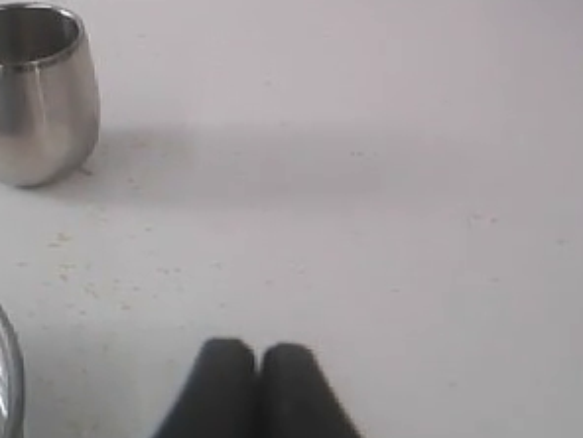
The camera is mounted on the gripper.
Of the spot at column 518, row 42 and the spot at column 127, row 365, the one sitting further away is the spot at column 518, row 42.
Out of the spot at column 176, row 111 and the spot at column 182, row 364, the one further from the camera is the spot at column 176, row 111.
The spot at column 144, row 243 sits 47.5 cm from the camera.
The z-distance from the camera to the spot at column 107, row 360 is 41.5 cm.
